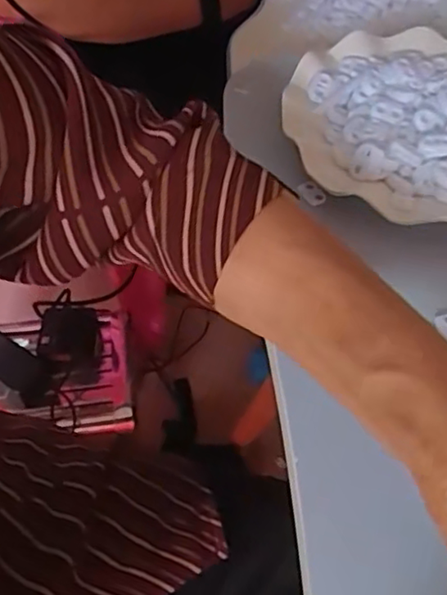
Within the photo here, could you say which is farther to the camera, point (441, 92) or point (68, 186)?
point (441, 92)

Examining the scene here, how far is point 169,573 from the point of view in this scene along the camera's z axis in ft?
1.382

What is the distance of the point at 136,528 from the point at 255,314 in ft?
0.785

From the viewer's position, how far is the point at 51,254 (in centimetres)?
28.0

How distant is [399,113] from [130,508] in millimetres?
314

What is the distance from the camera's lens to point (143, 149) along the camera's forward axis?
0.268 meters

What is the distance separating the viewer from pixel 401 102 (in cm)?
38.4

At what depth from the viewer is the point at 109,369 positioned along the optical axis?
35.93 inches

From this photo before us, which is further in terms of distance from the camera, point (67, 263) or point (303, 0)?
point (303, 0)

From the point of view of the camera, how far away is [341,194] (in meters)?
0.343

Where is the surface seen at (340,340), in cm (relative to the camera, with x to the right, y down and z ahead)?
(4.1, 1.5, 22.2)

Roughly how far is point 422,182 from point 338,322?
16.7 centimetres

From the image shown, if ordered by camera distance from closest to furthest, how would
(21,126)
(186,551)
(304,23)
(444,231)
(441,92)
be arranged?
(21,126) → (444,231) → (441,92) → (186,551) → (304,23)

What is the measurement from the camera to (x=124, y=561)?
41.2 cm

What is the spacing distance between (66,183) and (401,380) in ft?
0.488

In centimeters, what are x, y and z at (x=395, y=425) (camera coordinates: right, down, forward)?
(5.6, 4.1, 20.3)

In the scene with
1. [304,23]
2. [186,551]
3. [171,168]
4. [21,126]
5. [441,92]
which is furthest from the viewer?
[304,23]

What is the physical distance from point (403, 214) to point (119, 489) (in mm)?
267

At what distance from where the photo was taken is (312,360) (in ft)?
0.773

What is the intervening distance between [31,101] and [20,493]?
0.259m

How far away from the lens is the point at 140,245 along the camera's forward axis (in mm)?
288

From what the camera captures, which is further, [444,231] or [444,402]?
[444,231]

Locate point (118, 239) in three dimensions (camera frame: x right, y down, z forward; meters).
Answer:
(-0.048, -0.027, 0.285)
